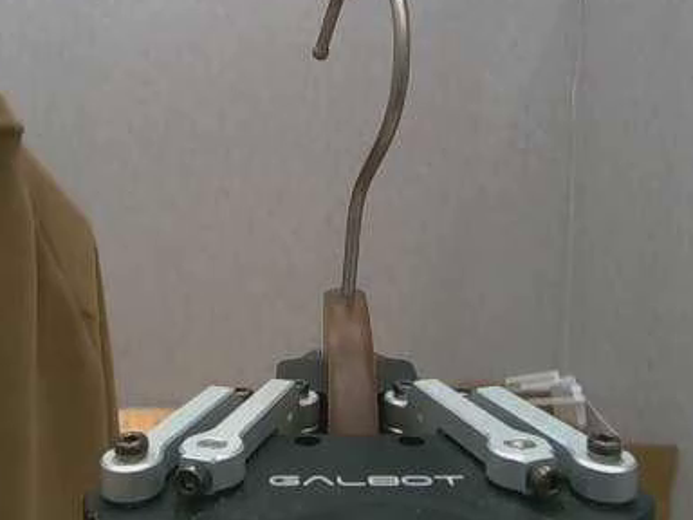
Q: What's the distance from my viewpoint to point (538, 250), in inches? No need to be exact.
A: approx. 84 inches
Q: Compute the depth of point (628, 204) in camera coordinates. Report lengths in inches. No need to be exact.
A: approx. 62 inches
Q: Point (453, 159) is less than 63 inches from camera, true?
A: no
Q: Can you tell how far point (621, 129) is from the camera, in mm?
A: approx. 1583 millimetres
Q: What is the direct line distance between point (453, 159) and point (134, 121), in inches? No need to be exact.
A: approx. 38 inches
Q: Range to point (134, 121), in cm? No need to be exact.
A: approx. 201 centimetres
